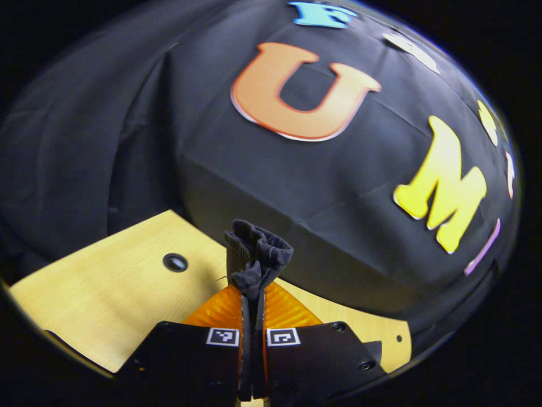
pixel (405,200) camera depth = 33.4 centimetres.
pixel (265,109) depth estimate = 35.1 centimetres.
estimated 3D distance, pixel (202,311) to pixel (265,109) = 41.0 centimetres.
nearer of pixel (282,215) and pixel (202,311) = Pixel (202,311).
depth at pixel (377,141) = 32.7 centimetres.
